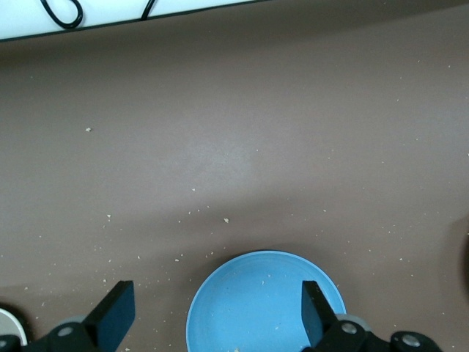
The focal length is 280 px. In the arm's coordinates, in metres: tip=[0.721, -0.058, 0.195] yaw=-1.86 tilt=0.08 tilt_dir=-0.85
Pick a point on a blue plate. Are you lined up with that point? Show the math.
Blue plate: pixel (256, 294)
Where the gripper would land: (222, 224)
Error right in the image ≈ 0.043 m
Error up in the image ≈ -0.088 m
Image right, in the arm's axes = (cos(yaw), sin(yaw)) = (cos(-1.86), sin(-1.86)) = (-0.285, -0.958)
Image up, in the arm's axes = (-sin(yaw), cos(yaw)) = (0.958, -0.285)
Move = error right × image right + error up × image up = 0.043 × (-0.285, -0.958) + (-0.088) × (0.958, -0.285) = (-0.097, -0.016) m
Goal = tip + move = (0.721, -0.058) + (-0.097, -0.016) = (0.624, -0.074) m
Distance to move = √((-0.097)² + (-0.016)²) = 0.098 m
Lined up (within 0.02 m)? 0.098 ≥ 0.02, so no
